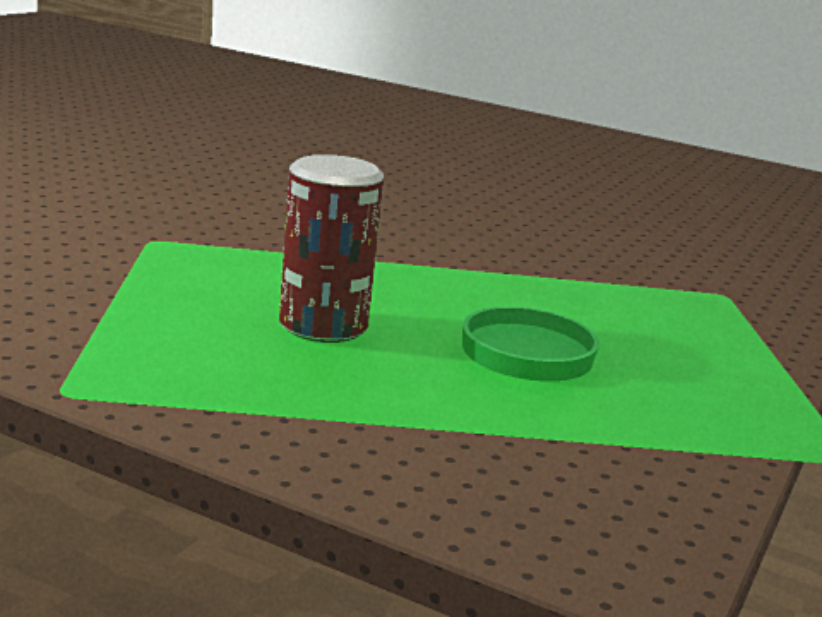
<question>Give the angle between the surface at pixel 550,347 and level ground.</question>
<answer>About 0°</answer>
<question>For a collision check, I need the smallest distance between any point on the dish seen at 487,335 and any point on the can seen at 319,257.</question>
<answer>About 6.8 cm</answer>
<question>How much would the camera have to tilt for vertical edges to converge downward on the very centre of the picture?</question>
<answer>About 68°</answer>
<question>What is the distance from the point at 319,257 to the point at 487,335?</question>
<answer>About 14.7 cm</answer>
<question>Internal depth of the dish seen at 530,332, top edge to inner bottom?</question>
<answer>About 1.2 cm</answer>
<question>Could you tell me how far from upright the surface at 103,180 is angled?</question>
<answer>About 90°</answer>
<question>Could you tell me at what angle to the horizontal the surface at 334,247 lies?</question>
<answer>About 90°</answer>
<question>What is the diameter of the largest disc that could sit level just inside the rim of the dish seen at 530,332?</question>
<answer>About 9.3 cm</answer>
